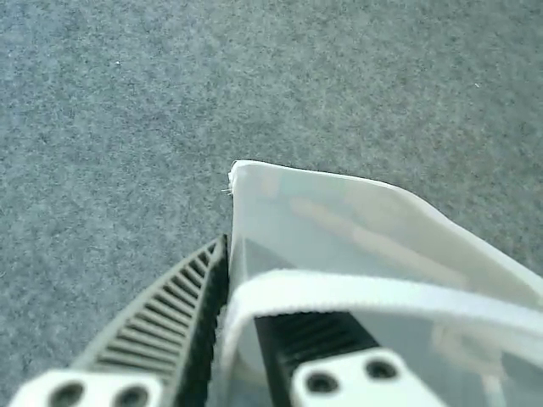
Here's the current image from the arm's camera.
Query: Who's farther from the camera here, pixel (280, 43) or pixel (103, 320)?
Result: Pixel (280, 43).
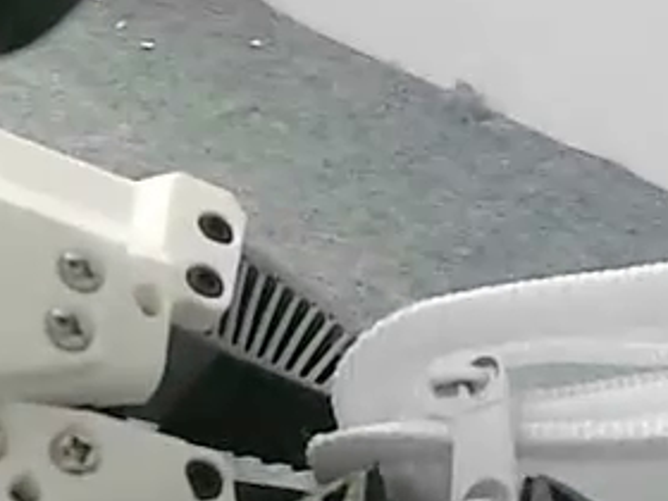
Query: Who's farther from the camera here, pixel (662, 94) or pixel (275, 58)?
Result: Pixel (275, 58).
